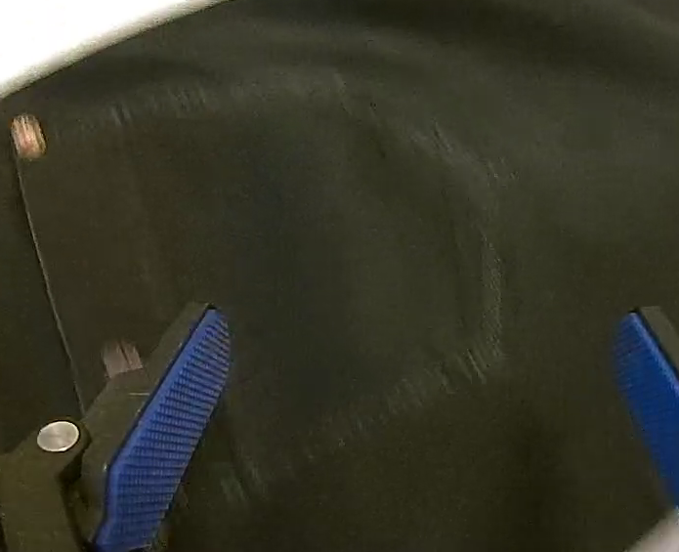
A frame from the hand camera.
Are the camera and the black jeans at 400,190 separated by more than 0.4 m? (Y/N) N
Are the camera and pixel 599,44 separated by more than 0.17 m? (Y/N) Y
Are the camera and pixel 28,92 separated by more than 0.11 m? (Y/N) Y
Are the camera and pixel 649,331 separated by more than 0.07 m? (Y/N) Y
